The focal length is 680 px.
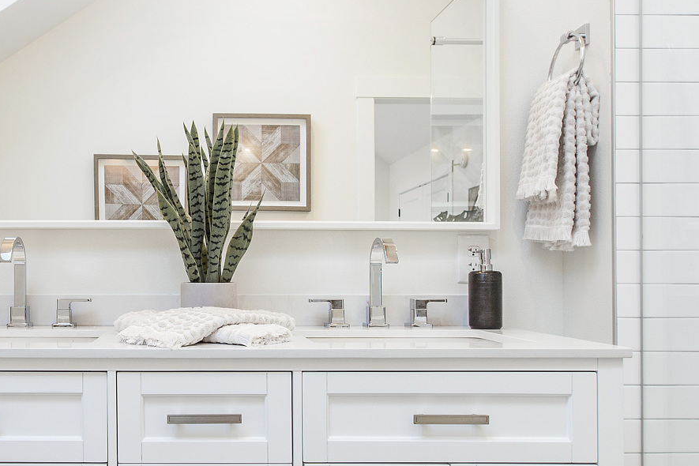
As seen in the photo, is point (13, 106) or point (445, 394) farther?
point (13, 106)

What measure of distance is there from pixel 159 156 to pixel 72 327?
0.49 m

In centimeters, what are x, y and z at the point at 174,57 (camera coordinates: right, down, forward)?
(-48, -47, 182)

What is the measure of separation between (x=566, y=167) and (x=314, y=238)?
0.64 meters

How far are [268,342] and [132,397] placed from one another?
0.29 m

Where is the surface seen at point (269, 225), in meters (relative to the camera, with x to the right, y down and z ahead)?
(-0.22, -0.02, 1.82)

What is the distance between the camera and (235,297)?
166cm

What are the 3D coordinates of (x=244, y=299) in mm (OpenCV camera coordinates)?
(-293, 184, 1815)

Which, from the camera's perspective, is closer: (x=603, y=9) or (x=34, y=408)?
(x=34, y=408)

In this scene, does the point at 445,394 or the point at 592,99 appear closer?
the point at 445,394

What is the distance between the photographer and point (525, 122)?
201 cm

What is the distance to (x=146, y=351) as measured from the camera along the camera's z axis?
123 centimetres

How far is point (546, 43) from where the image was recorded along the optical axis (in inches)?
80.0

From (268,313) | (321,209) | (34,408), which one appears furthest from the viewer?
(321,209)

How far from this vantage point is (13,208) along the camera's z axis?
1696 mm

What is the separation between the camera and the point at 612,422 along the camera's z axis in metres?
1.39

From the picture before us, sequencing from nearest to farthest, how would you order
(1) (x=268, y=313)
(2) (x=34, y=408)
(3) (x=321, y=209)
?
(2) (x=34, y=408), (1) (x=268, y=313), (3) (x=321, y=209)

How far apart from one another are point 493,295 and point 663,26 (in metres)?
0.71

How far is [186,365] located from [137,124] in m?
0.80

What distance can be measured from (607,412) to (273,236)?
0.90 meters

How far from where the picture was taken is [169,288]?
5.88 ft

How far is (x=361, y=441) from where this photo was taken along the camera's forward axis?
130cm

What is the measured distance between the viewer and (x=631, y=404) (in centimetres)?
177
